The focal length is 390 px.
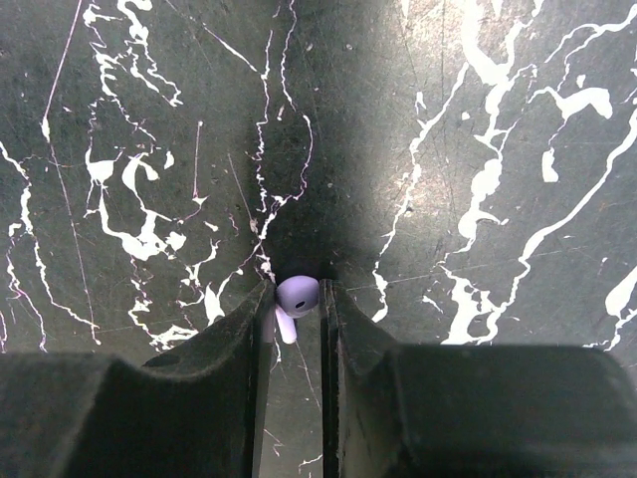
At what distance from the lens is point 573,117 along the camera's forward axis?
116 mm

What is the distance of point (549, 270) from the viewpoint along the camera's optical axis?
0.473ft

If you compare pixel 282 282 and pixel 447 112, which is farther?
pixel 282 282

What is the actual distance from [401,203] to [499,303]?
0.060 m

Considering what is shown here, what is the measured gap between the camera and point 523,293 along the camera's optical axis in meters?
0.150

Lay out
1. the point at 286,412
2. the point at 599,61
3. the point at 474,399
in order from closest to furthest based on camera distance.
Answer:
the point at 474,399 → the point at 599,61 → the point at 286,412

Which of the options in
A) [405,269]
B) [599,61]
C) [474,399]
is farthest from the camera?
[405,269]

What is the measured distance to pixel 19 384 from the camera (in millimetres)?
31

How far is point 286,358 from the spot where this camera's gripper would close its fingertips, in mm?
42

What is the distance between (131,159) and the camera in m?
0.128

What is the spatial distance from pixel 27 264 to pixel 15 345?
1.96 inches

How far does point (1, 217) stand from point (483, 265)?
0.582 feet

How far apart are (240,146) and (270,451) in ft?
0.545

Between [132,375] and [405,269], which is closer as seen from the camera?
[132,375]

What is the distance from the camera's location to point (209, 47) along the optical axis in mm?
110

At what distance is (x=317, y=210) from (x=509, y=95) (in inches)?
2.69

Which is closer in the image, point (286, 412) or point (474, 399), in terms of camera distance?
point (474, 399)

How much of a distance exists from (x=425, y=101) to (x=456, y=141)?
0.054 feet

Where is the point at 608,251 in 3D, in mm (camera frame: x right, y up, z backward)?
(104, -3, -139)

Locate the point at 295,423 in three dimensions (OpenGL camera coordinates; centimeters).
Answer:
(-1.2, -9.1, -19.6)

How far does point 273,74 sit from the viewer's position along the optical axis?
0.372ft

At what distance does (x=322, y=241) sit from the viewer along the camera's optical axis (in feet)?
0.464

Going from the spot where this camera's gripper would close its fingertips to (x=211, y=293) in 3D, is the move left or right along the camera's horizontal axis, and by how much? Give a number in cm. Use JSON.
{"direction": "left", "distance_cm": 3.5}

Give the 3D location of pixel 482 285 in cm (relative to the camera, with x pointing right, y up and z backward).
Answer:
(6.2, -1.6, -14.9)

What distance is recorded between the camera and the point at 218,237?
0.142 metres

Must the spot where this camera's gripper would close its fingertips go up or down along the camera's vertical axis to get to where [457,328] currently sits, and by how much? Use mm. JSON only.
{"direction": "down", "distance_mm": 18}

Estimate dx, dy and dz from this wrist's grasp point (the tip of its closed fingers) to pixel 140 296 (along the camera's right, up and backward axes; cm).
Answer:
(-6.4, -0.5, -0.8)
